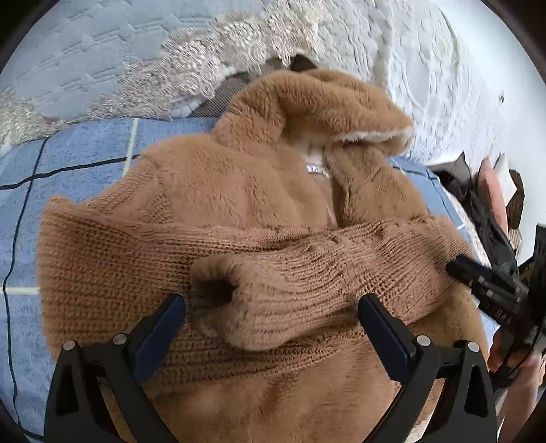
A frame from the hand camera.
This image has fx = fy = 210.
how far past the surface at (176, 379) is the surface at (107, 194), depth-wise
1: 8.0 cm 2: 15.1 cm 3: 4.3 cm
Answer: 3: 4.3 cm
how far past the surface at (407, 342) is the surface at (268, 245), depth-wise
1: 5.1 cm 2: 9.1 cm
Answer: 2: 9.1 cm
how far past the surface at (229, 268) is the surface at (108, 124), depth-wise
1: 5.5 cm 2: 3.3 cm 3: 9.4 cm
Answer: 3: 9.4 cm
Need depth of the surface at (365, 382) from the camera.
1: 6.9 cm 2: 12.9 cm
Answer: 2: 12.9 cm
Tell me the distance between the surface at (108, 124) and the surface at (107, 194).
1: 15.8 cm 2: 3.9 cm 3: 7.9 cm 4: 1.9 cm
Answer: 1: 15.8 cm
